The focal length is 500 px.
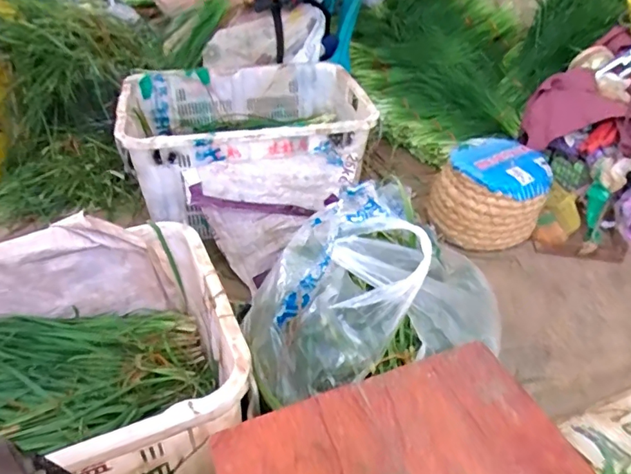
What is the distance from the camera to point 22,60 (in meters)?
1.492

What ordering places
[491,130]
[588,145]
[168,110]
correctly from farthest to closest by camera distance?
[491,130]
[168,110]
[588,145]

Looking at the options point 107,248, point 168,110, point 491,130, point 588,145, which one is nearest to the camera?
point 107,248

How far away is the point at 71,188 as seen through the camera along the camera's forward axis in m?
1.476

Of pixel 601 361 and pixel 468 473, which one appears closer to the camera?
pixel 468 473

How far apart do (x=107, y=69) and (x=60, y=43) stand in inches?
8.06

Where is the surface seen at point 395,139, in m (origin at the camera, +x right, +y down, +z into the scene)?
(0.265, -0.325, 1.677)

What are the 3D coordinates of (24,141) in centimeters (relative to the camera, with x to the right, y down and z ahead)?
(-87.9, -28.8, 151.9)

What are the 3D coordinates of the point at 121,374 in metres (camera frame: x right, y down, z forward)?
(-0.332, 0.235, 0.860)

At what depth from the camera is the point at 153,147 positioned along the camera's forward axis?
1153mm

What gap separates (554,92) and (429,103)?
47.3cm

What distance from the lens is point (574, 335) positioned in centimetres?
112.7

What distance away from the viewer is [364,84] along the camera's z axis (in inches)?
71.03

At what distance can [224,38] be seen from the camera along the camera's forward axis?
4.743ft

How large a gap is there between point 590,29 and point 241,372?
1532 millimetres

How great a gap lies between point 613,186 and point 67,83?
60.13 inches

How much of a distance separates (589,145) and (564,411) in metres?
0.711

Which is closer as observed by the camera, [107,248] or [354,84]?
[107,248]

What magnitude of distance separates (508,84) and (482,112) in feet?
0.561

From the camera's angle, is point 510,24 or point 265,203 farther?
point 510,24

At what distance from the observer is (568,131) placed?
53.88 inches

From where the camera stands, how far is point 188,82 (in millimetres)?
1455

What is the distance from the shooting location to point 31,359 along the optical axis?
0.831m
